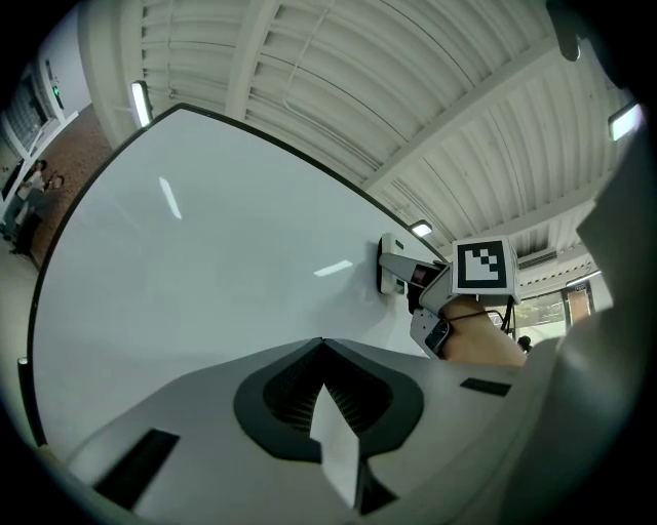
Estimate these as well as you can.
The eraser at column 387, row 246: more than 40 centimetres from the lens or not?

Nope.

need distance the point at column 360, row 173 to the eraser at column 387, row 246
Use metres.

1.578 metres.

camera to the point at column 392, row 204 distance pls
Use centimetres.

180.1 centimetres.

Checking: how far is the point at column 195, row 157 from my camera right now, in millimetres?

198 millimetres.

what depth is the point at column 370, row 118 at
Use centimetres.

101.2 centimetres.

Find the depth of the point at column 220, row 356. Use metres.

0.161 metres.

